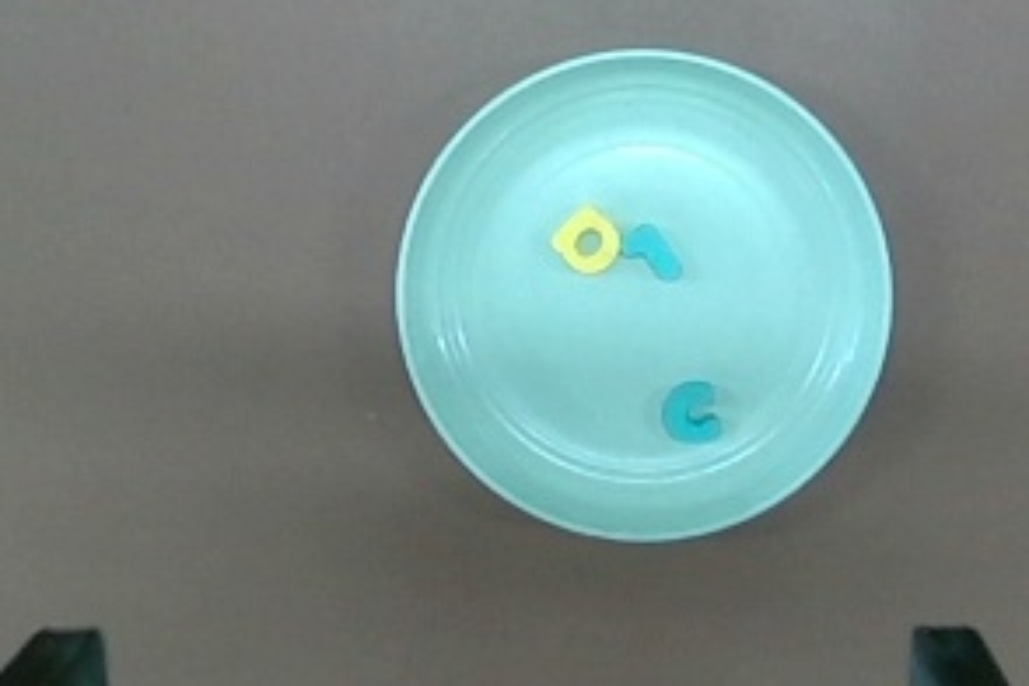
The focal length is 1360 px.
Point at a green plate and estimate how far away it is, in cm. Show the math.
Location: (645, 393)
Edges: (424, 405), (862, 186)
Size in the image = √((862 - 424)² + (405 - 186)²) = 490 px
True size ≈ 19.6 cm
Distance = focal length · true size / size in the image = 1360 · 19.6 / 490 = 54.4 cm
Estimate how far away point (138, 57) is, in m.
0.57
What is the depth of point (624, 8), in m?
0.56
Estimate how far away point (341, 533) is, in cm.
57.5
